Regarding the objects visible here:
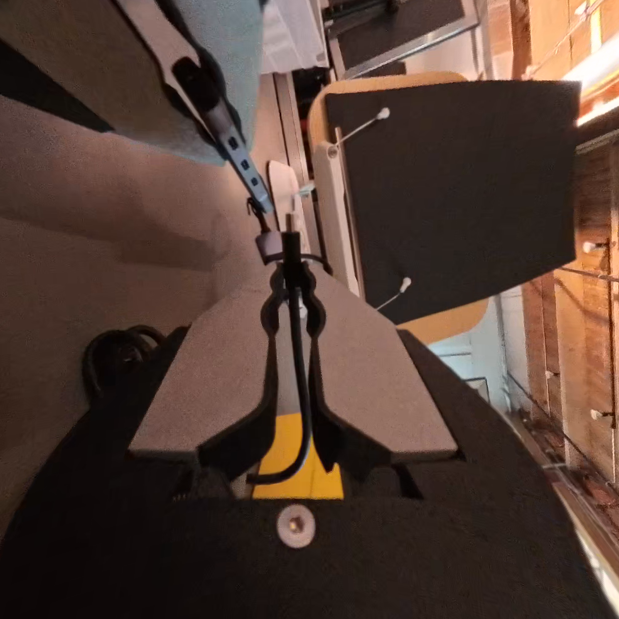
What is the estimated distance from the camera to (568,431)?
5263mm

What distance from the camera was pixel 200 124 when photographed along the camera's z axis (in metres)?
0.122

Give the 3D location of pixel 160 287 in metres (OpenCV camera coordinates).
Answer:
(-0.090, -0.014, 0.197)

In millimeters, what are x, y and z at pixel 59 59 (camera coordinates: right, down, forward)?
(-64, -64, 79)

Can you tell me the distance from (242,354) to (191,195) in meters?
0.199

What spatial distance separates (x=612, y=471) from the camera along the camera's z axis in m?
4.725

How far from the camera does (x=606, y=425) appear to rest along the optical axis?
15.443 feet

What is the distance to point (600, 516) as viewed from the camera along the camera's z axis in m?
4.624

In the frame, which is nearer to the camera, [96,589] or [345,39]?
[96,589]

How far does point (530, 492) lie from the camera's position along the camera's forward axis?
61 millimetres

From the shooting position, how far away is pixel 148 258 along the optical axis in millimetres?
190

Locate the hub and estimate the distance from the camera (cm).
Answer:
[240,161], 14.1 cm

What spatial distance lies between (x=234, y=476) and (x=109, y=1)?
116 mm

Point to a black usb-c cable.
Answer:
[302, 367]

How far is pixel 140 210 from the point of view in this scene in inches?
7.36

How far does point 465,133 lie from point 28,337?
0.503m

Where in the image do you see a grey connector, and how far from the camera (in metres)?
(268,244), 0.193 metres

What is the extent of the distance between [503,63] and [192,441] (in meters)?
6.168
